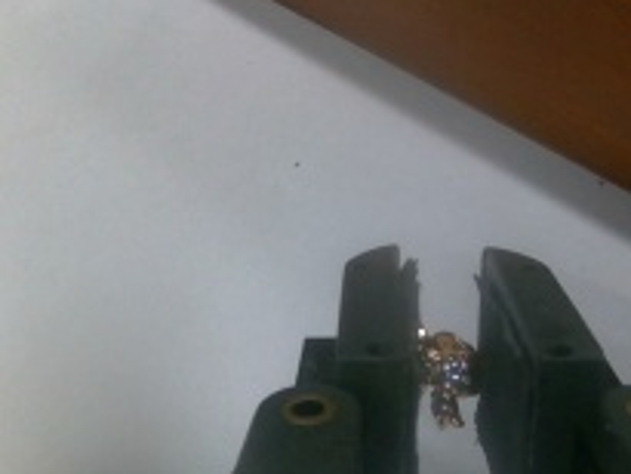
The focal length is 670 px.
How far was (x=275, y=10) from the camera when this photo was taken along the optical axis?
231 mm

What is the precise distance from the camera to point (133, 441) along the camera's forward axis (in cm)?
14.8

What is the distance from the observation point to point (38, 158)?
0.214 m

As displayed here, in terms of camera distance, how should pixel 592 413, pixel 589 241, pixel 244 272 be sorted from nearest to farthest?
pixel 592 413
pixel 589 241
pixel 244 272

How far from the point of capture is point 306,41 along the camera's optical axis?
0.709 feet

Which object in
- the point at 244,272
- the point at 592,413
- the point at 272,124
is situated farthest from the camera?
the point at 272,124

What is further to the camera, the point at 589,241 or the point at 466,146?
the point at 466,146

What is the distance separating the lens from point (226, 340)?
158 mm

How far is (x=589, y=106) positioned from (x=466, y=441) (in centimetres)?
7.8

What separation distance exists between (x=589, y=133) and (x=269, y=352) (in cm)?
8.9

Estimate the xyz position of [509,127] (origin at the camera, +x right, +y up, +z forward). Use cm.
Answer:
(5.1, 2.9, 17.4)

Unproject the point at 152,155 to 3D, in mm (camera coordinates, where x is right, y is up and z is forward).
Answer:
(-47, 24, 202)

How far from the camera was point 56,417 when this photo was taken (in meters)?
0.157

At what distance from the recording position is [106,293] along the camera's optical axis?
17.5cm

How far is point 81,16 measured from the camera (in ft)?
0.845

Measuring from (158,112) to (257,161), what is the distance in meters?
0.043

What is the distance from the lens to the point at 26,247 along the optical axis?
0.631 feet

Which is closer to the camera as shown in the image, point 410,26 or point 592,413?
point 592,413

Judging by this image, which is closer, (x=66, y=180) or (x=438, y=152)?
(x=438, y=152)

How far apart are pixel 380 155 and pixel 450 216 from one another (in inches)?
1.14

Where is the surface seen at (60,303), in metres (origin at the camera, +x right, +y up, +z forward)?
(-0.065, -0.017, 0.177)

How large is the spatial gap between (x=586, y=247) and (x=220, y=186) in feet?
0.320

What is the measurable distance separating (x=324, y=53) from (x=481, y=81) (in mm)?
59
